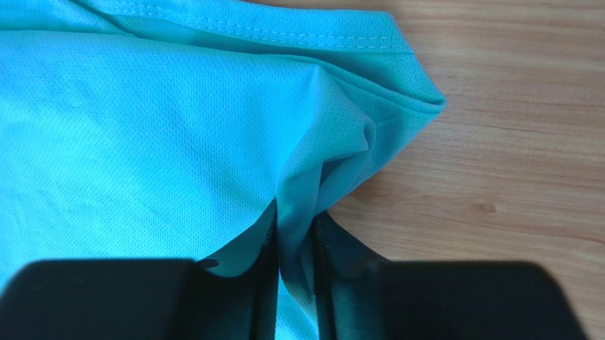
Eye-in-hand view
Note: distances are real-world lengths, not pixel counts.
[request] Measure point (110, 111) to point (170, 91), straight line. No need to be exact. Reply in plain English.
[reply] It comes to 3 cm.
[request] How far into the scene is point (63, 21), counting from the camera? No need to be exact. Reply in plain English.
[reply] Around 13 cm.
[request] Find out if point (176, 264) is farther than 7.2 cm from the camera
True or false?
[reply] false
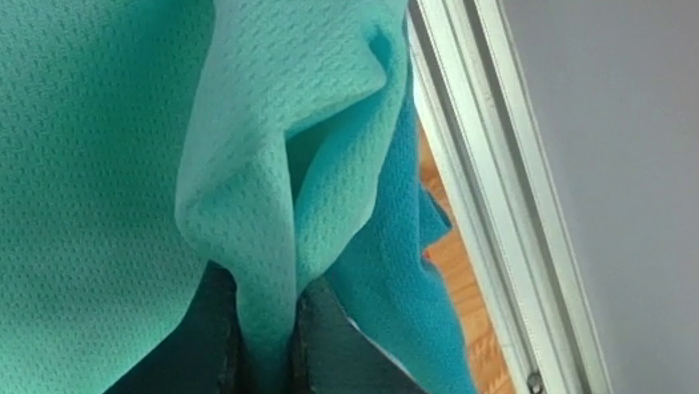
[request] Measure point (244, 160) to point (286, 100), straight line. No need to be exact. Reply in plain English.
[reply] It comes to 1 cm.
[request] How far into the scene is point (286, 100), counting from the camera? No need to be exact. Reply in plain English.
[reply] Around 12 cm.
[request] Find out if point (244, 160) is farther than 27 cm from the camera
True or false?
[reply] false
